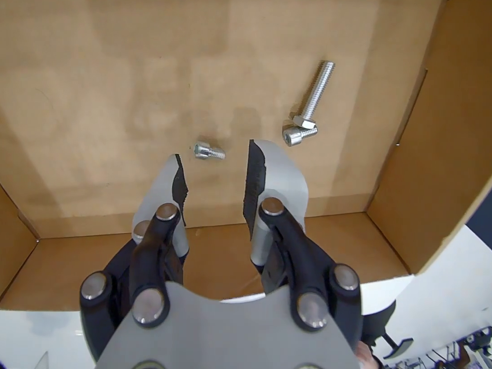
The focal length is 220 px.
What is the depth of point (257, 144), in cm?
11.4
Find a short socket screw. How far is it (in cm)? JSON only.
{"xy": [209, 151], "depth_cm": 14.7}
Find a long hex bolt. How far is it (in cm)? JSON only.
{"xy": [316, 92], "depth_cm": 12.8}
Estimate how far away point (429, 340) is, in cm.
279.2
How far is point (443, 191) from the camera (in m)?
0.124
